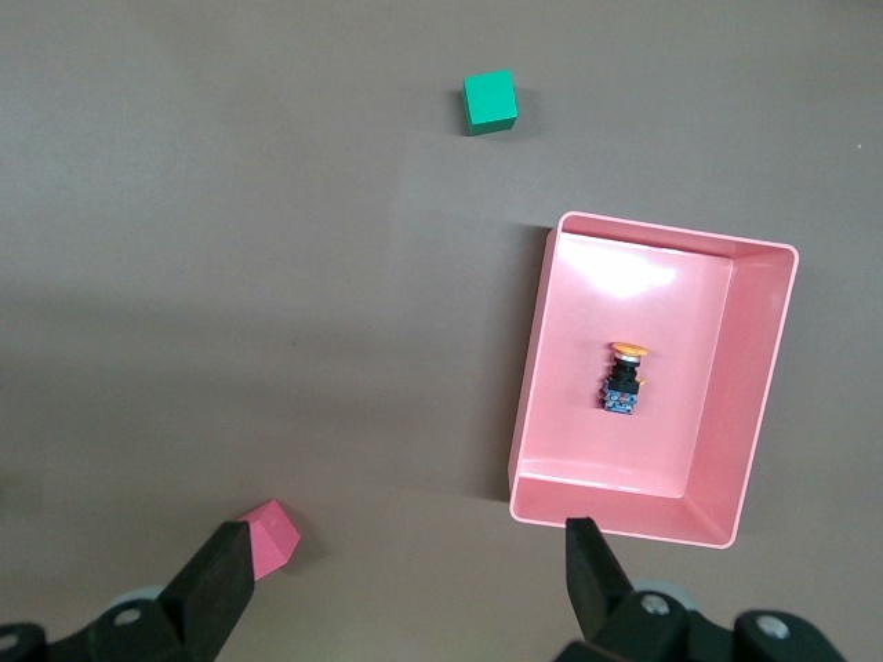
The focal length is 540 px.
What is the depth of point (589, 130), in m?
0.60
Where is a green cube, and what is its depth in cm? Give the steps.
Position in the image: (489, 93)
Opposite edges: (465, 106), (514, 98)
Span in pixels = √((514 - 465)² + (106 - 98)²) = 50 px
Real span ≈ 5.1 cm
Depth = focal length · real span / span in pixels = 540 · 5.1 / 50 = 55.1 cm
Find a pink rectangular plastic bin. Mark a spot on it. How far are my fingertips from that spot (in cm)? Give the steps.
Where the fingertips would meet: pixel (409, 527), depth ≈ 16.4 cm
Pink rectangular plastic bin: pixel (660, 472), depth ≈ 65.0 cm
Forward = object depth - fingertip depth = 65.0 - 16.4 = 48.6 cm
Right of the fingertips ≈ 27.4 cm
Down from the fingertips ≈ 11.1 cm
Total distance = √(forward² + right² + down²) = √(48.6² + 27.4² + 11.1²) = 56.9 cm
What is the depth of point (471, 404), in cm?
64.0
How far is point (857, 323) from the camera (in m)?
0.62
